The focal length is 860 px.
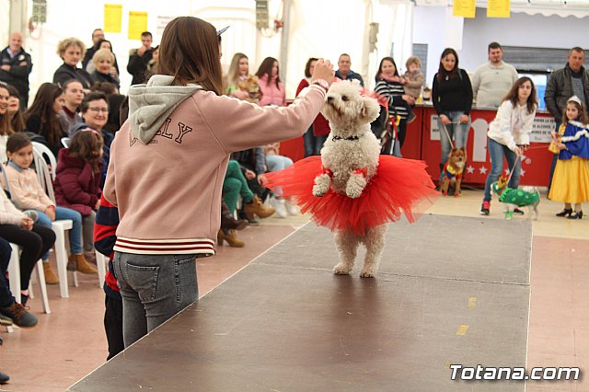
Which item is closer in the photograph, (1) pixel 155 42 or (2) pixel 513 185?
(2) pixel 513 185

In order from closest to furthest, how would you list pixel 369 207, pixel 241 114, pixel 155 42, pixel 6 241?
pixel 241 114
pixel 369 207
pixel 6 241
pixel 155 42

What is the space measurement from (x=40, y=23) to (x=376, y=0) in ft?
13.9

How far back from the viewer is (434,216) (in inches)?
185

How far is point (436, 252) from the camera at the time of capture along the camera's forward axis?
12.2 ft

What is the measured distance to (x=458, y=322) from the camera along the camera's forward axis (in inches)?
103

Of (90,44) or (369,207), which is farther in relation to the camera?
(90,44)

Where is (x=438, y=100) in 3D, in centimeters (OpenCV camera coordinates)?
(175, -116, 1048)

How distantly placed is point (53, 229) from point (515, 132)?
17.7 feet

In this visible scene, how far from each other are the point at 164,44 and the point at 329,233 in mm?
1901

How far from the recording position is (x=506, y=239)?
4102mm

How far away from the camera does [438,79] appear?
34.0 feet

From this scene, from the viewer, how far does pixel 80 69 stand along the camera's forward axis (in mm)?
7734

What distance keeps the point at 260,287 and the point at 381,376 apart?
969 millimetres

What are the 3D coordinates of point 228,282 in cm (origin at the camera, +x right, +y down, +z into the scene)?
(-23, 31, 303)

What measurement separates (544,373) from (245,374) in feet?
5.56

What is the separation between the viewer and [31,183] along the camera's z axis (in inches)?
205

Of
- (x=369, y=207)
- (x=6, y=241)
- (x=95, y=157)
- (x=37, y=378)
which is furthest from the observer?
(x=95, y=157)

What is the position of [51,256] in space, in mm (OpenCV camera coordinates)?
(-1746, 434, 6207)

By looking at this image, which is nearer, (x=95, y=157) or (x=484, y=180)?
(x=95, y=157)

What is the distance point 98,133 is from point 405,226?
240cm

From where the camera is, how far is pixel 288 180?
11.3ft

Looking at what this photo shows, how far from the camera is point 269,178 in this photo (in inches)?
137
